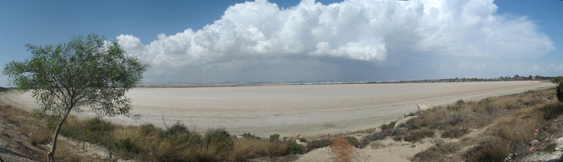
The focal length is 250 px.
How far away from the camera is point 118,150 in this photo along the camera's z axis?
847 cm

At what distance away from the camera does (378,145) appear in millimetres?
10445

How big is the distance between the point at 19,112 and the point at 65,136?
50.9ft

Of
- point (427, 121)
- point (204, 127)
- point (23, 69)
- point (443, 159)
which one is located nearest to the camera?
point (23, 69)

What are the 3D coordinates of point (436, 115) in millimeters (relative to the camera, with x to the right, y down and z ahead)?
(9003, 2025, 14617)

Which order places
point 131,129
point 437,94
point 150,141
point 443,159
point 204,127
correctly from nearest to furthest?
point 443,159
point 150,141
point 131,129
point 204,127
point 437,94

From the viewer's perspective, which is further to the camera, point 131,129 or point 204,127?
point 204,127

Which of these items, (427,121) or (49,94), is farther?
(427,121)

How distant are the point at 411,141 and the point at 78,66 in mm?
11631

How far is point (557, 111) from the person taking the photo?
9219 millimetres

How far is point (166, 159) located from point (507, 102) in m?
22.4

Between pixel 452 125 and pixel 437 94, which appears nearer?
pixel 452 125

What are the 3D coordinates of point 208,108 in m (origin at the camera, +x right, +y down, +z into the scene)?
(-9.07, 3.40, 31.22)

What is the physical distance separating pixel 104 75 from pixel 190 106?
27330 millimetres

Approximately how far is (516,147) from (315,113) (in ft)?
67.1

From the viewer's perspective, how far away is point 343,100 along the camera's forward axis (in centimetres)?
3944

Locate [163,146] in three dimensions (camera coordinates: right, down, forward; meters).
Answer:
(-3.85, 2.12, 8.17)

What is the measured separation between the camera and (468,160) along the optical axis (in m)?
6.92

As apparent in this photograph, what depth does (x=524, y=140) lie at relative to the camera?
6.80 metres

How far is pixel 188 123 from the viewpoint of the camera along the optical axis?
2070 centimetres

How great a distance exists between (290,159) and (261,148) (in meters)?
1.27

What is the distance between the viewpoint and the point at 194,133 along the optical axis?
1148 cm

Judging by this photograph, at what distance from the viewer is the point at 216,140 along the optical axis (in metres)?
9.30
